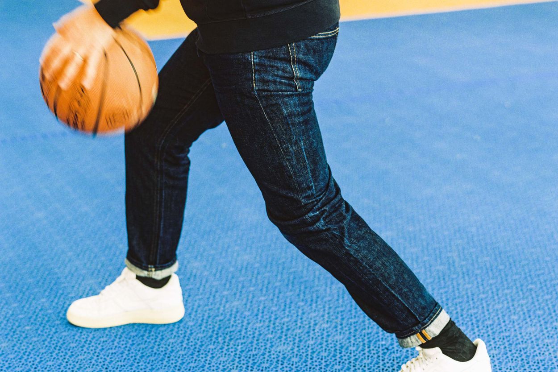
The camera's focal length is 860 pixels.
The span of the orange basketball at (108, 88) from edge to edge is 0.24 m.
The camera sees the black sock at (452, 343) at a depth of 1.95 m.
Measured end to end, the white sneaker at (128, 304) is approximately 0.31 m.
